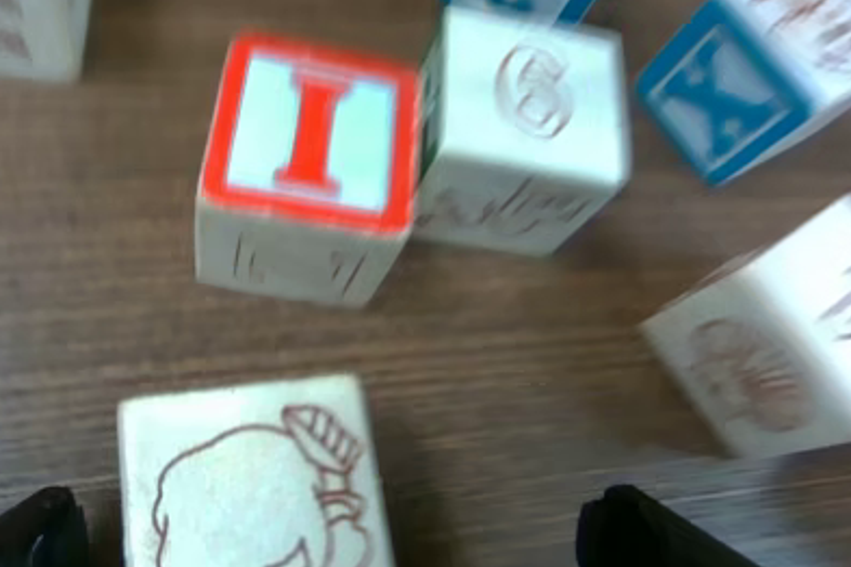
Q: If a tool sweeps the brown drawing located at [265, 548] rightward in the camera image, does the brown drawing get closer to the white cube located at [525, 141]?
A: yes
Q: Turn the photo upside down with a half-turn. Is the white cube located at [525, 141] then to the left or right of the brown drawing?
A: left
